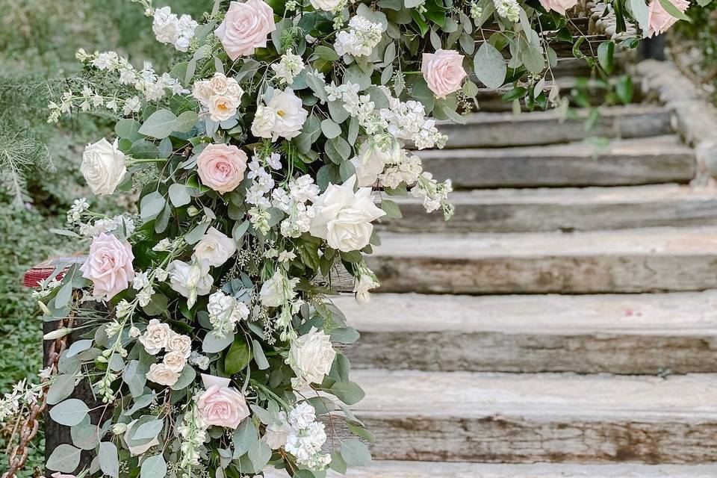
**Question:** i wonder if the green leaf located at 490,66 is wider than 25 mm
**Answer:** Yes

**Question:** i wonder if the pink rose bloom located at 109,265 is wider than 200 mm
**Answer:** No

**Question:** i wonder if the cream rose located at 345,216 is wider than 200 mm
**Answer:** No

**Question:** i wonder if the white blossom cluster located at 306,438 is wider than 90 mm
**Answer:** No

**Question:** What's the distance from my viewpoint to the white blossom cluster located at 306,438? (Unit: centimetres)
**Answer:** About 137.4 cm

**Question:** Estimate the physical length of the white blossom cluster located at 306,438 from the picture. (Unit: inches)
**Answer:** About 3.5 in

